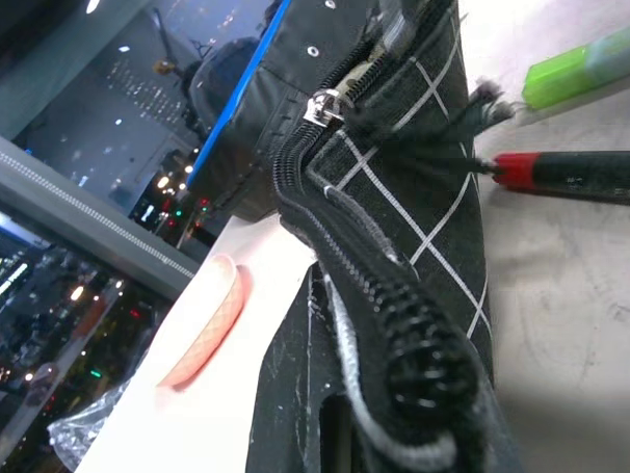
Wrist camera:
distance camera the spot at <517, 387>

It's 14.2 centimeters away.

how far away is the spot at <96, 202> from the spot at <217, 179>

Around 47.5 centimeters.

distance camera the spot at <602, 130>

Roughly 18.4 centimeters.

